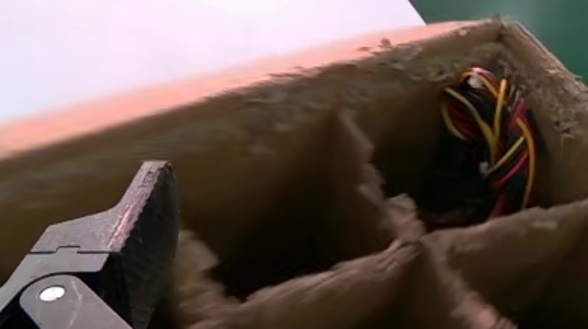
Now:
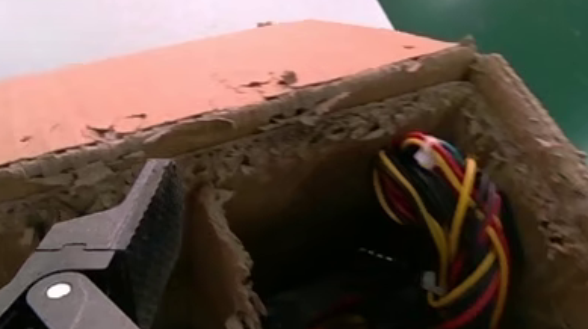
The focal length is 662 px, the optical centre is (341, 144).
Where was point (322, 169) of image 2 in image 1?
[410, 102]
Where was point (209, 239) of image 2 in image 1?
[345, 137]
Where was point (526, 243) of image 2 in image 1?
[547, 137]
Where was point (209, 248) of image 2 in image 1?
[345, 143]
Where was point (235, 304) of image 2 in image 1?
[364, 172]
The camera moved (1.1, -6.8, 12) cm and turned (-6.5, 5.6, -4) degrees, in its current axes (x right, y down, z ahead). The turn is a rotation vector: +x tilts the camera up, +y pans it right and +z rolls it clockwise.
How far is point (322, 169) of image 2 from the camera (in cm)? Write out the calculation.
In image 1: (410, 102)
Lens distortion: small
Without the rotation = (410, 102) rotated by (6.5, -5.6, 4) degrees = (351, 29)
Parallax in y = 29 - 169 = -140 px
Pixels from centre = 29 - 144 = -115 px
Depth = (focal length * move down - pixels from centre * move ahead) / parallax = (662 * (-6.8) - (-115) * 12) / (-140) = (-4501.6 - (-1380)) / (-140) = -3121.6 / (-140) = 22.3 cm
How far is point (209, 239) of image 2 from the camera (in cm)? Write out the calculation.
In image 1: (345, 137)
Lens distortion: small
Without the rotation = (345, 137) rotated by (6.5, -5.6, 4) degrees = (283, 59)
Parallax in y = 59 - 239 = -180 px
Pixels from centre = 59 - 144 = -85 px
Depth = (focal length * move down - pixels from centre * move ahead) / parallax = (662 * (-6.8) - (-85) * 12) / (-180) = (-4501.6 - (-1020)) / (-180) = -3481.6 / (-180) = 19.3 cm
